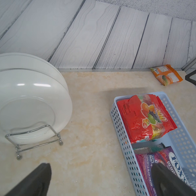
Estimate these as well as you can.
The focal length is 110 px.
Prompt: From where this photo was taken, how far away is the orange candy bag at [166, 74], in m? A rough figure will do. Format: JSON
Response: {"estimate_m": 0.64}

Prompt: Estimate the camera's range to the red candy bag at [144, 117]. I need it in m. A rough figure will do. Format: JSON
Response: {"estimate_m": 0.34}

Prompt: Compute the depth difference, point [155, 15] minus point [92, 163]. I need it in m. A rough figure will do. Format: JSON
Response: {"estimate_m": 0.10}

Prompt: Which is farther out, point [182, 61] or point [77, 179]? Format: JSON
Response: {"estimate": "point [182, 61]"}

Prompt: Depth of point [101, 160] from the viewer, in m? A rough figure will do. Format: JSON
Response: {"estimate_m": 0.35}

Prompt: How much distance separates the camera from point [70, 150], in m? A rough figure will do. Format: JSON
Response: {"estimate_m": 0.35}

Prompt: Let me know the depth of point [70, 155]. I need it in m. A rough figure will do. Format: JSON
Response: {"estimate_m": 0.34}

